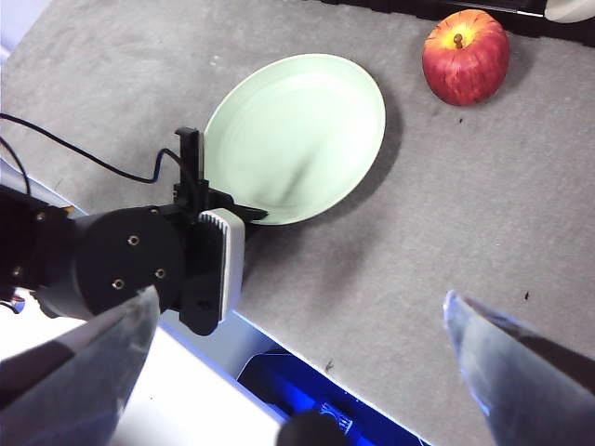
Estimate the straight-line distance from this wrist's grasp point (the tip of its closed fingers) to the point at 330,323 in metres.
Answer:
0.237

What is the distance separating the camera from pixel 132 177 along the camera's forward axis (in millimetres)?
510

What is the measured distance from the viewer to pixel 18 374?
80 mm

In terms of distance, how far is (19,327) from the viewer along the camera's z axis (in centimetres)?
49.3

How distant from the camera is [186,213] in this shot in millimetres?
277

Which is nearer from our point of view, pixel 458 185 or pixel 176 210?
pixel 176 210

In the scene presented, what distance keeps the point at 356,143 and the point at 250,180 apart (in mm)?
121

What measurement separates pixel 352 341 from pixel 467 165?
182 mm

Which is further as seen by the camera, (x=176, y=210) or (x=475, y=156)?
(x=475, y=156)

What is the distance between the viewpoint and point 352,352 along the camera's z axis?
0.346 meters

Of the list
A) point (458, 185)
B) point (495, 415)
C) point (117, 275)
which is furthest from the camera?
point (458, 185)

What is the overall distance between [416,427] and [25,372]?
29.3cm

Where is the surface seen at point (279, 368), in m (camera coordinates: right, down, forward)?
(-0.061, 0.353, 1.009)

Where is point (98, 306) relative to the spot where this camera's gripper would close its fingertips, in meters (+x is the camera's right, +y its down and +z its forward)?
(-0.103, 0.016, 0.076)

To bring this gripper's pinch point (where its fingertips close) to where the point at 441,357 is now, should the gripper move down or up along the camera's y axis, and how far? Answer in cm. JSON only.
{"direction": "down", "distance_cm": 7.8}

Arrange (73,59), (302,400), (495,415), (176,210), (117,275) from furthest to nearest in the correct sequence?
1. (302,400)
2. (73,59)
3. (176,210)
4. (117,275)
5. (495,415)

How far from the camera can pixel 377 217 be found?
1.253ft

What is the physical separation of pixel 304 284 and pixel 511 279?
0.171 meters

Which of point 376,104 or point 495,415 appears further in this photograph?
point 376,104

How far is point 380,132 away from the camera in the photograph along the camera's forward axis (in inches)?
15.22

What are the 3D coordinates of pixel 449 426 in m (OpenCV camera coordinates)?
(0.104, 0.148, 0.302)

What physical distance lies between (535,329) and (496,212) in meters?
0.095

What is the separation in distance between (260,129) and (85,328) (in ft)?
1.287

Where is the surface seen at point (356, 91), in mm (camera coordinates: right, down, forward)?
(52, -131, 422)

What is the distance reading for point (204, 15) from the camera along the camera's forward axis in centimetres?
58.4

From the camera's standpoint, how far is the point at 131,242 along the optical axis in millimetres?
224

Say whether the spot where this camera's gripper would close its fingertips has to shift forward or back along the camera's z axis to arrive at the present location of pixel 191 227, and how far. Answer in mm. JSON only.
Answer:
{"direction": "forward", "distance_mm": 131}
